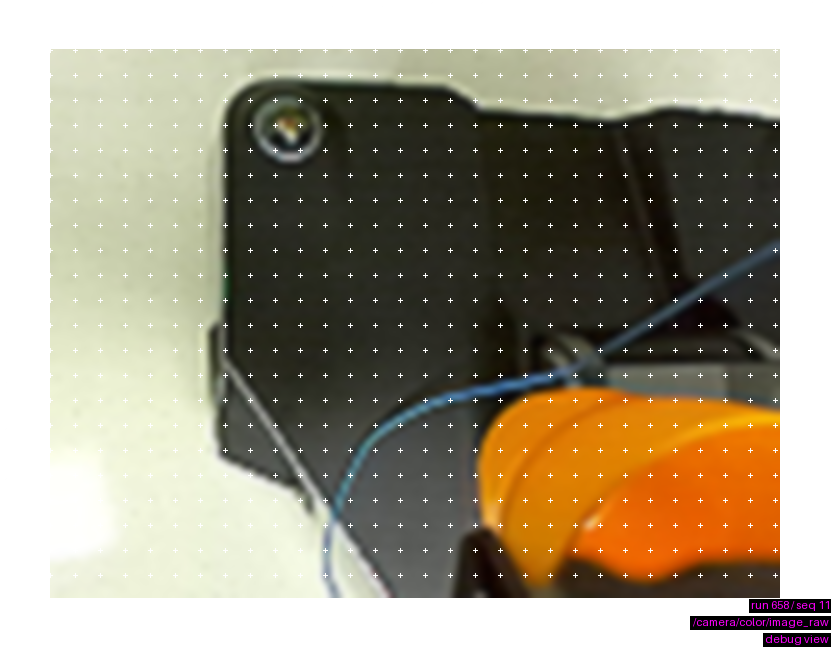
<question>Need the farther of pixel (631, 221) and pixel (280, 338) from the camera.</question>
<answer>pixel (631, 221)</answer>
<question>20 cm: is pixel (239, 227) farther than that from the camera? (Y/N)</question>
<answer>Y</answer>
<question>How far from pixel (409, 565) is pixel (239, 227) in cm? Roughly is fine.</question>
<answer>29 cm</answer>
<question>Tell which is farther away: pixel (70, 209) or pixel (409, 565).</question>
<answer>pixel (70, 209)</answer>
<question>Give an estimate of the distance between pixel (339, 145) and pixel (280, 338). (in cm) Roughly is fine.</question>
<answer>17 cm</answer>
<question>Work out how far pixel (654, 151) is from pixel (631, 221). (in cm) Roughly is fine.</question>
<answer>7 cm</answer>
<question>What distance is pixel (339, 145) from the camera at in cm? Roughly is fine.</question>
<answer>45 cm</answer>
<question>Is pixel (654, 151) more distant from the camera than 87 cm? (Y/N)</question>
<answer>N</answer>
